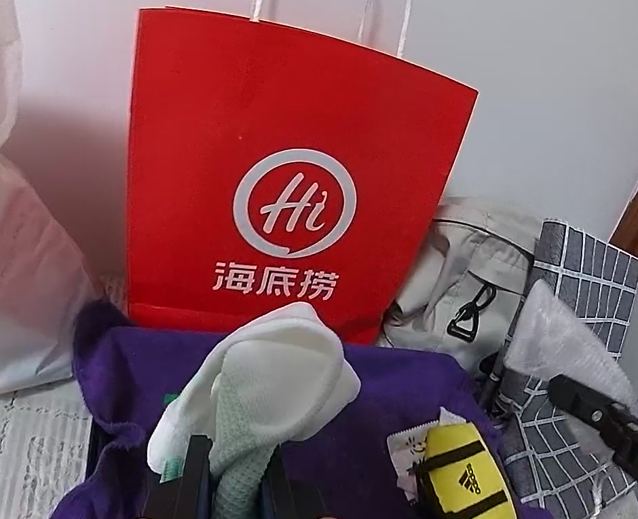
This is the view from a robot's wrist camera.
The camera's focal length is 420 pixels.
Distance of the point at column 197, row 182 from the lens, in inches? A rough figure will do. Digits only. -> 10
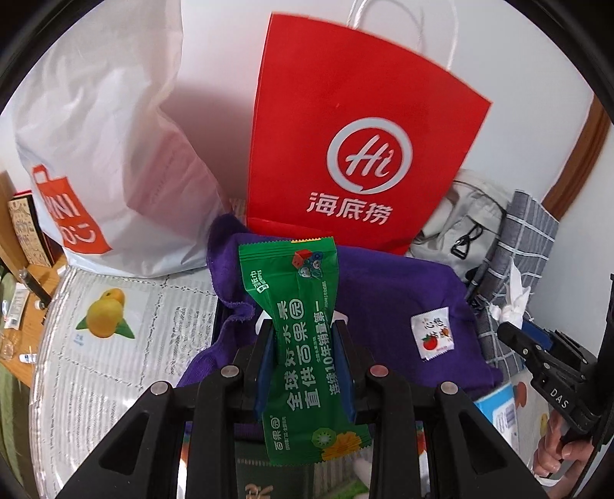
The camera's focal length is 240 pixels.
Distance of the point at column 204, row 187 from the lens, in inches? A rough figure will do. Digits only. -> 8
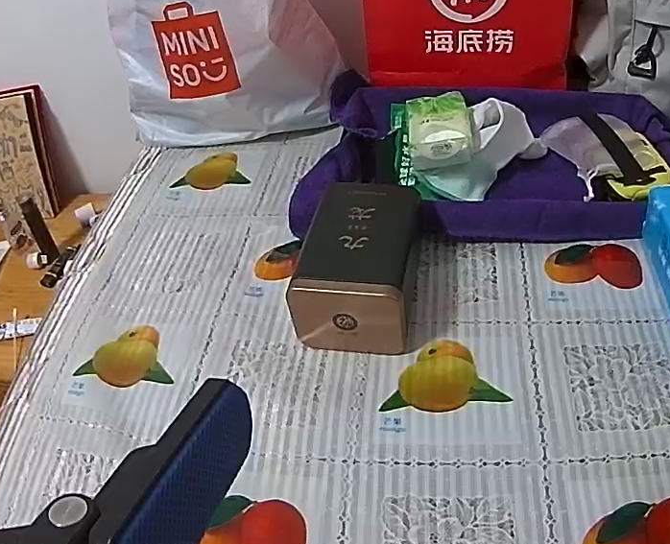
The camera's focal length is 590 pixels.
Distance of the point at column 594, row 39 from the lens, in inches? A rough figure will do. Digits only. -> 23
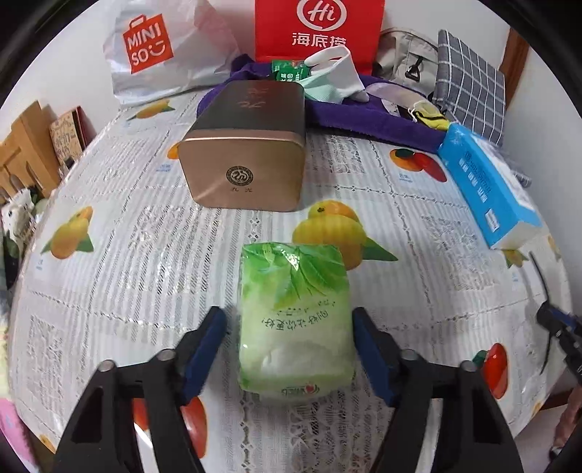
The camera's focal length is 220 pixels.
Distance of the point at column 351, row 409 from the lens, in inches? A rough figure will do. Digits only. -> 4
